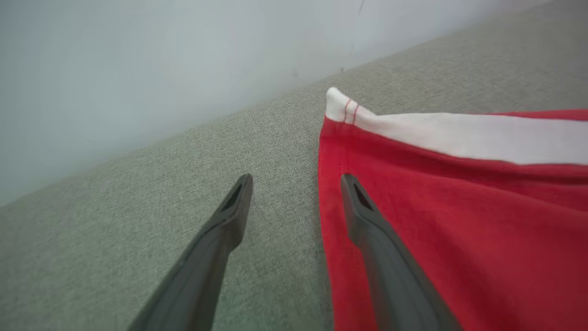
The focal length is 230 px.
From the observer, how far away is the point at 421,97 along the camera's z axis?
174 mm

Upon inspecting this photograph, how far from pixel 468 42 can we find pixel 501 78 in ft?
0.29

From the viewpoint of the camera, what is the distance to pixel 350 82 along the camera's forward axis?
0.666ft

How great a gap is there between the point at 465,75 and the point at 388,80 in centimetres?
6.8

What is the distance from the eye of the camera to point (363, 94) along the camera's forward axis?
0.19 metres

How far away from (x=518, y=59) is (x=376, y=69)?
0.14 metres

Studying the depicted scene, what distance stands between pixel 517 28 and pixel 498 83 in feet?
0.57

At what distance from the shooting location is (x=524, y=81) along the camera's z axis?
0.18 meters

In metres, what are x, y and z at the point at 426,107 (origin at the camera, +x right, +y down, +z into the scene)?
(0.100, -0.052, 0.165)

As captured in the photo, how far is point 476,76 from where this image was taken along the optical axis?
187 millimetres

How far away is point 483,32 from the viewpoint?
0.25 meters

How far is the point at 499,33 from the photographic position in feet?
0.82

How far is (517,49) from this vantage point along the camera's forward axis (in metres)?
0.22

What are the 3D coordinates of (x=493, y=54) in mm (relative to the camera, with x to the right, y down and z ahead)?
(204, -124, 214)
